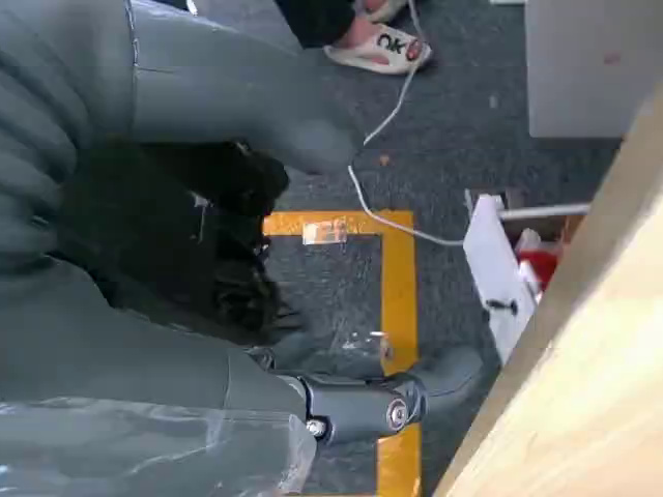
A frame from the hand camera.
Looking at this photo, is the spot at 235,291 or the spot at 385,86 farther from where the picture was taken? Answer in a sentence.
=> The spot at 385,86 is more distant.
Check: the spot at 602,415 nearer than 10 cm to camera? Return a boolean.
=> False
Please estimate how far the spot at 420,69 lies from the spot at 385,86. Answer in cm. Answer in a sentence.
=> They're about 14.4 cm apart.
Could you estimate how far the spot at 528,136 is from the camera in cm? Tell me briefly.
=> Around 112.9 cm.
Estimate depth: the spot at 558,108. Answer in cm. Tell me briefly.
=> Maybe 104.4 cm.
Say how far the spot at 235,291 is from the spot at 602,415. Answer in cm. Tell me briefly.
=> approx 25.1 cm
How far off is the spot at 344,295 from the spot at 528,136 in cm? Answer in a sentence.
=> My estimate is 68.0 cm.
